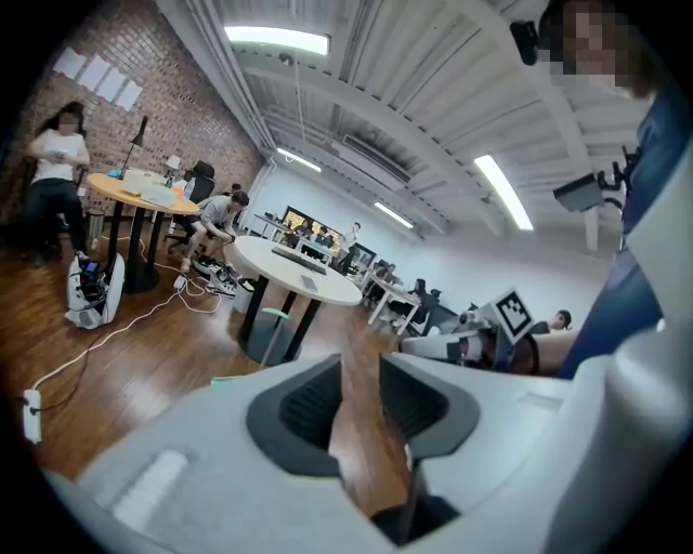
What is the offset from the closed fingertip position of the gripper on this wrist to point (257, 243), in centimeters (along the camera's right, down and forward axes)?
(-67.6, -26.7, 92.3)

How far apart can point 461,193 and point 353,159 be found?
2.013 meters

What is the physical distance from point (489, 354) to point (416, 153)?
2491 millimetres

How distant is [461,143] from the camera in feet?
4.963

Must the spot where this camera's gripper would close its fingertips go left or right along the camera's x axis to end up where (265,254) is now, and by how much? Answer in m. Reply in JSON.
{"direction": "left", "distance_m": 0.528}

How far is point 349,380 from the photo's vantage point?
1270 mm

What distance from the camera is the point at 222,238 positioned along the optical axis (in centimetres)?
140.6

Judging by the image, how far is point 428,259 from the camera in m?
4.237

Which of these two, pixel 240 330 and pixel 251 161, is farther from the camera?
pixel 251 161

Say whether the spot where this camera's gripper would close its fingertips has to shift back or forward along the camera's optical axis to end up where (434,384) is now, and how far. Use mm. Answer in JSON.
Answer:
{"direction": "back", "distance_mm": 49}

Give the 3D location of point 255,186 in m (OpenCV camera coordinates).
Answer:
(-3.019, -2.722, 4.233)

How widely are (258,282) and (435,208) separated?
4.148 meters

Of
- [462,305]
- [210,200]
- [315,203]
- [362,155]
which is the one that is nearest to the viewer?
[210,200]

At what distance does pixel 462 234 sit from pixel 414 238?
1.732 m

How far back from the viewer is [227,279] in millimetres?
1512

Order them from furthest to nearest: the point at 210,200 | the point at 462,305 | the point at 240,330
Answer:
the point at 462,305 > the point at 210,200 > the point at 240,330

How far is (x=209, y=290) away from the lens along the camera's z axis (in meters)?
1.296

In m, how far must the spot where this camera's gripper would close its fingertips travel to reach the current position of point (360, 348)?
1.961

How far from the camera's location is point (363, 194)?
4529 mm

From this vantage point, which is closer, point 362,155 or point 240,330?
point 240,330

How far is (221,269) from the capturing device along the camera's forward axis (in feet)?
4.781

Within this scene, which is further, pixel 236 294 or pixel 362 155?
pixel 362 155

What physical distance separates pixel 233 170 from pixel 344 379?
4.778 metres

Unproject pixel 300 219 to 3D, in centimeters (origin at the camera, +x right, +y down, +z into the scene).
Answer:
(-160.6, -170.8, 473.0)

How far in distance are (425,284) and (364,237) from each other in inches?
106.75

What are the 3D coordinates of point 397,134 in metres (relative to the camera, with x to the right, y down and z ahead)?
(0.567, -1.764, 1.637)

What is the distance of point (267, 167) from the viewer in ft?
13.696
